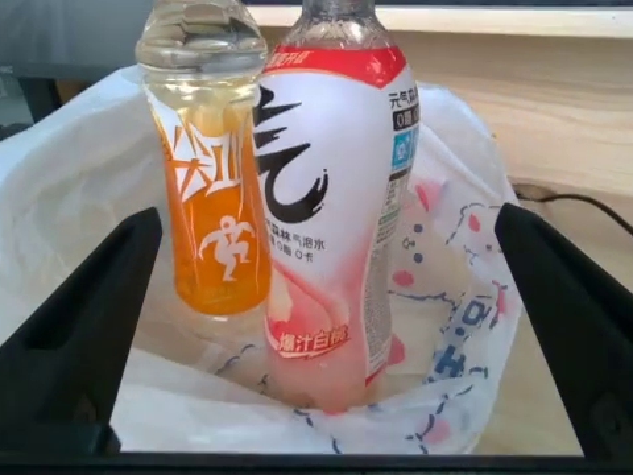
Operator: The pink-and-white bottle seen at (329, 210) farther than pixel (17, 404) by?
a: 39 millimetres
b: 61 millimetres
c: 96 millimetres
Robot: c
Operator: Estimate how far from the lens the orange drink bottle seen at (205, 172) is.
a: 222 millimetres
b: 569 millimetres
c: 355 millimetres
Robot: a
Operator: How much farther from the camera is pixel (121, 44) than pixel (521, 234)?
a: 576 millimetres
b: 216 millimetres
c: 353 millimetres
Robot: c
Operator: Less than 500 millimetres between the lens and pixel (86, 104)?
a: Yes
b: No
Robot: a
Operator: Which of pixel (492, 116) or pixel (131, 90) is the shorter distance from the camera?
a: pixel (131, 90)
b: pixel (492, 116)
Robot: a
